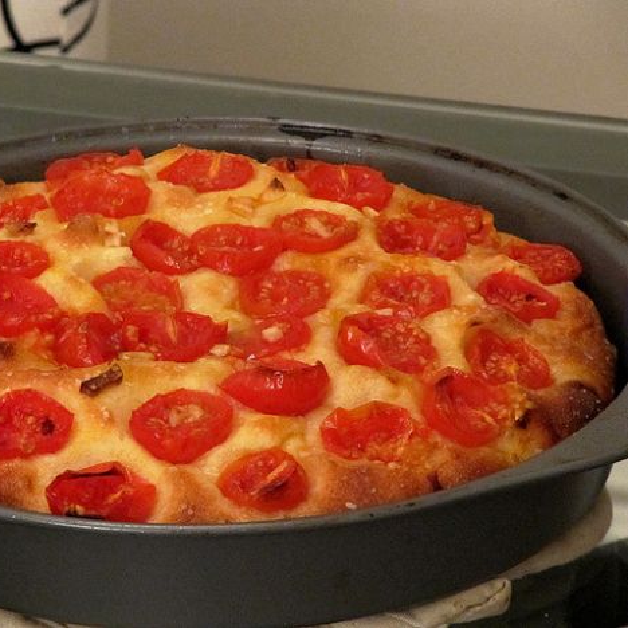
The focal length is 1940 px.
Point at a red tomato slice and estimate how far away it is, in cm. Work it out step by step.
Pixel: (102, 494)
Opposite edges: (46, 490), (154, 497)
Size in pixels = √((154 − 46)² + (497 − 490)²) = 108 px
Real size ≈ 2.8 cm
Depth = focal length × real size ÷ size in pixels = 1940 × 2.8 ÷ 108 = 50.3 cm
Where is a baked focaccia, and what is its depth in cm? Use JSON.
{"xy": [205, 341], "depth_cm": 55.2}
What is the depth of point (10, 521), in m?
0.474
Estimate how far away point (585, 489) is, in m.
0.532
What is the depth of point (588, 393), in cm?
55.1
